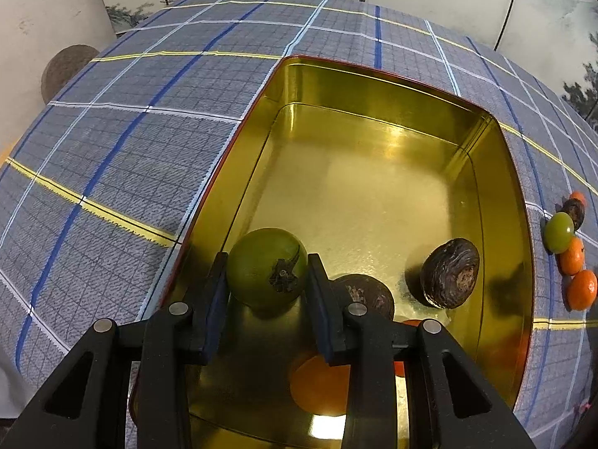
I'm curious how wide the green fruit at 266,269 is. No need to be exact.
Roughly 3 centimeters.

